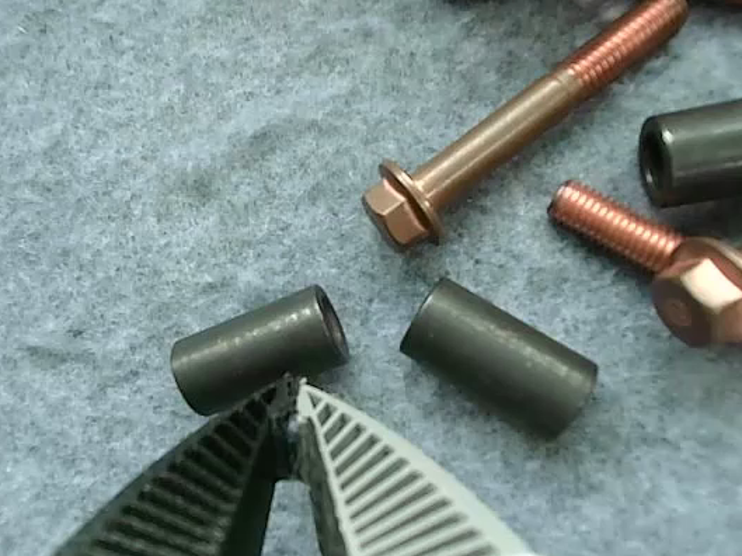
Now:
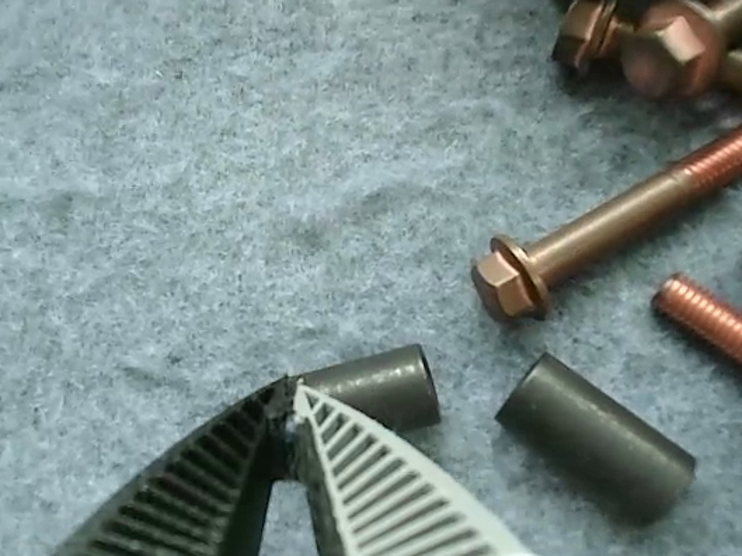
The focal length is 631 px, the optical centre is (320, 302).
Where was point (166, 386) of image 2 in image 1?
[71, 361]
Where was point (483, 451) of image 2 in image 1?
[395, 385]
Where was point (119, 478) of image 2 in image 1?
[38, 461]
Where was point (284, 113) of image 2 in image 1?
[158, 57]
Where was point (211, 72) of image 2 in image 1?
[76, 21]
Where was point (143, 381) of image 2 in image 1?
[48, 358]
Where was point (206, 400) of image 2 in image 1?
[114, 370]
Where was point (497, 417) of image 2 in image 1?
[401, 350]
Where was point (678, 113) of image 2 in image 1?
[560, 9]
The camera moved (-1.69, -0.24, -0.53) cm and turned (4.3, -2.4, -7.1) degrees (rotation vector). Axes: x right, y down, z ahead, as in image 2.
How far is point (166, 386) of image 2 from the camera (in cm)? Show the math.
In image 1: (71, 361)
Lens distortion: small
With the camera's turn undone = (71, 361) rotated by (-4.3, 2.4, 7.1) degrees = (91, 378)
Shift in x = 91 - 166 = -75 px
Pixels from centre = 91 - 320 = -229 px
Depth = (focal length × move right - pixels from centre × move ahead) / shift = (631 × (-1.69) - (-229) × (-0.53)) / (-75) = (-1066.39 - 121.37) / (-75) = -1187.76 / (-75) = 15.8 cm
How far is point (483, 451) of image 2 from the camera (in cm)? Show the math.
In image 1: (395, 385)
Lens distortion: small
With the camera's turn undone = (395, 385) rotated by (-4.3, 2.4, 7.1) degrees = (409, 445)
Shift in x = 409 - 483 = -74 px
Pixels from centre = 409 - 320 = 89 px
Depth = (focal length × move right - pixels from centre × move ahead) / shift = (631 × (-1.69) - 89 × (-0.53)) / (-74) = (-1066.39 - (-47.17)) / (-74) = -1019.22 / (-74) = 13.8 cm
